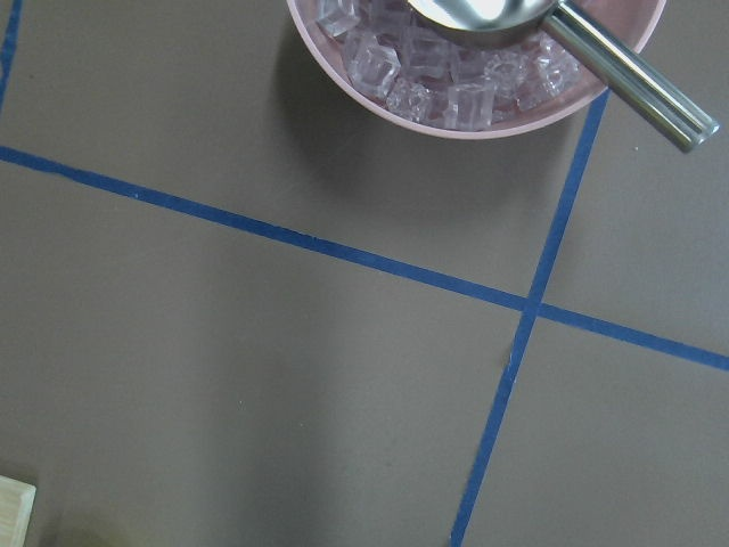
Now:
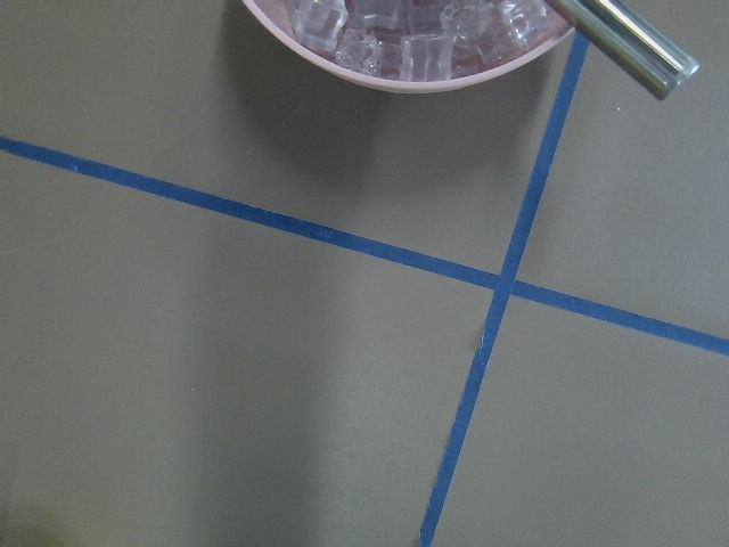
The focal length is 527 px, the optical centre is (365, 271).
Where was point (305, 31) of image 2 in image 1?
[361, 80]
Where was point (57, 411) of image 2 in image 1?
[113, 421]
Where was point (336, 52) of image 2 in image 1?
[387, 99]
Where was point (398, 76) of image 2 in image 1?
[442, 121]
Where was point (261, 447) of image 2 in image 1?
[304, 455]
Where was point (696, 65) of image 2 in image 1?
[716, 126]
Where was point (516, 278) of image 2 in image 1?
[542, 301]
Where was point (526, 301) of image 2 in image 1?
[551, 322]
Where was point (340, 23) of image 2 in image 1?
[392, 73]
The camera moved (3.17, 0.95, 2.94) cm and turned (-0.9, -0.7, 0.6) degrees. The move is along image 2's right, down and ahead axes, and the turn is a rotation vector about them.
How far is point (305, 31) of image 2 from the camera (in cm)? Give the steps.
In image 1: (361, 80)
Lens distortion: small
Corrected for the turn = (361, 80) rotated by (0.9, 0.7, -0.6) degrees = (365, 71)
Parallax in x = 365 - 305 = 60 px
Pixels from centre = 365 - 365 = 0 px
Depth = (focal length · move right - pixels from centre · move ahead) / parallax = (527 · 3.17 - 0 · 2.94) / 60 = (1670.59 - 0) / 60 = 1670.59 / 60 = 27.8 cm
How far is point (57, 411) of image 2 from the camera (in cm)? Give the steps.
In image 1: (113, 421)
Lens distortion: small
Corrected for the turn = (113, 421) rotated by (0.9, 0.7, -0.6) degrees = (123, 414)
Parallax in x = 123 - 57 = 66 px
Pixels from centre = 123 - 365 = -242 px
Depth = (focal length · move right - pixels from centre · move ahead) / parallax = (527 · 3.17 - (-242) · 2.94) / 66 = (1670.59 - (-711.48)) / 66 = 2382.07 / 66 = 36.1 cm
